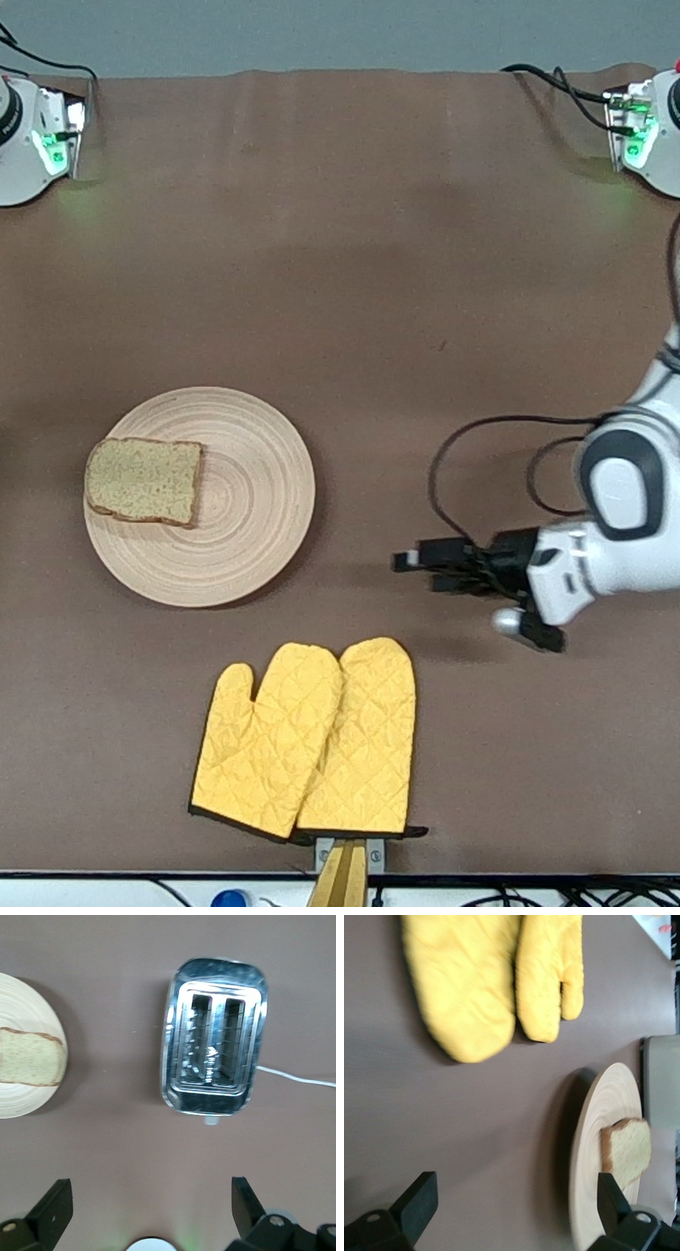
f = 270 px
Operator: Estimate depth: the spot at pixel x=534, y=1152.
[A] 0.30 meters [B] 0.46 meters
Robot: A
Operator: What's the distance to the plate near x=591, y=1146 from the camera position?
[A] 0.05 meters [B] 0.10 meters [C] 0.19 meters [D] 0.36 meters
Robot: D
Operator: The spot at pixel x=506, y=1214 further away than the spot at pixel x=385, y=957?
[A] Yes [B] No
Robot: A
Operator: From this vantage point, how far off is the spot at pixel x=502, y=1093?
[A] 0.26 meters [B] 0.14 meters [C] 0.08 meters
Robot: A
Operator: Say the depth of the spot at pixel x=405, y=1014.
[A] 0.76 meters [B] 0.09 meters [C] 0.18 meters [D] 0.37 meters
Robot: C
